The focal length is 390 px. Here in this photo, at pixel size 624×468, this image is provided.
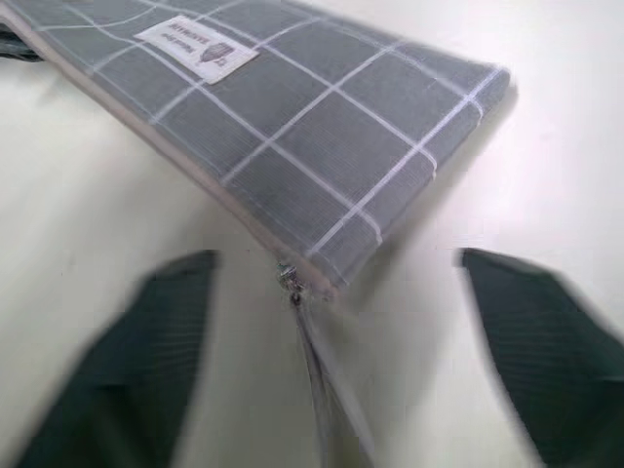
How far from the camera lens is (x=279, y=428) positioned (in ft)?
0.349

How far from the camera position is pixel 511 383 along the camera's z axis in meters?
0.077

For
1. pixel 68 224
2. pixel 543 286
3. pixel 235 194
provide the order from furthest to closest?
1. pixel 68 224
2. pixel 235 194
3. pixel 543 286

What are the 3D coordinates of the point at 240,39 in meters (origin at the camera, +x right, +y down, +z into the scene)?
(-0.028, -0.083, 0.163)

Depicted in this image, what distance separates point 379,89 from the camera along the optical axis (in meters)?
0.142

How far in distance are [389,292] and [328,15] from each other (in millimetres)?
130

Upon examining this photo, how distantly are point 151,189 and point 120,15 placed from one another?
8.4 cm

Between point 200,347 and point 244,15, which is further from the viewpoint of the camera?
point 244,15

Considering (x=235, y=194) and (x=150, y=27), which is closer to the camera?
(x=235, y=194)

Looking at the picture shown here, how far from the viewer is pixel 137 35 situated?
166 mm

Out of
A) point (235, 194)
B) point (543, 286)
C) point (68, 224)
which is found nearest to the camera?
point (543, 286)

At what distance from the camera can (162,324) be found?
2.68 inches

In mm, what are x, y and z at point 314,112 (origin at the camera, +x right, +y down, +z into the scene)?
(3, -43, 137)

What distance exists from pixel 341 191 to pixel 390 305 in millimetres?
42

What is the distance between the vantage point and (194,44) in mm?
161

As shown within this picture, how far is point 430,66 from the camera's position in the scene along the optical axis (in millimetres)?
151

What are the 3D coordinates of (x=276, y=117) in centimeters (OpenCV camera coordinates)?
(-1.1, -4.1, 13.6)

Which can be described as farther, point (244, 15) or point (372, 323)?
point (244, 15)

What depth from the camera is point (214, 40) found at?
0.534ft

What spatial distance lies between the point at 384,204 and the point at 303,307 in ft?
0.140

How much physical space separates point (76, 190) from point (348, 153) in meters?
0.136

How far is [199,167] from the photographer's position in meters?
0.126

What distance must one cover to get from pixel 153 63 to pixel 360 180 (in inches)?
3.93
